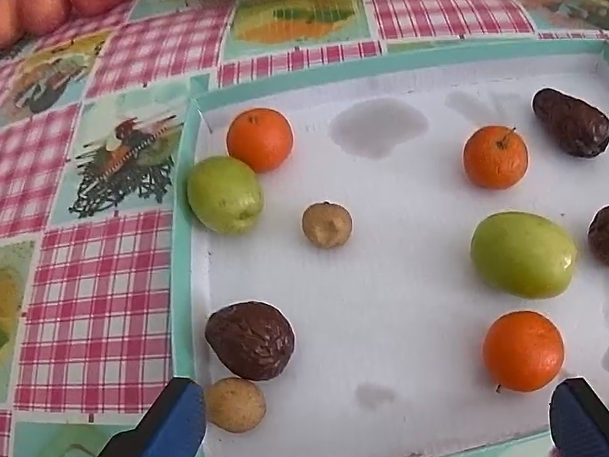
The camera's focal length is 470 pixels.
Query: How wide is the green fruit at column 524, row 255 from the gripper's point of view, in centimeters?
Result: 4.8cm
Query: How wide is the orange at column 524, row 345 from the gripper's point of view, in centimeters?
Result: 3.4cm
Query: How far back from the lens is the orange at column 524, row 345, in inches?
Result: 7.3in
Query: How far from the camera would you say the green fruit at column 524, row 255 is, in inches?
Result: 7.8in
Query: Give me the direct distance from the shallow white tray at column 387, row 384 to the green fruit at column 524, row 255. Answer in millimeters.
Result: 83mm
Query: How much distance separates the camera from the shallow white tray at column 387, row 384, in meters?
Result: 0.208m
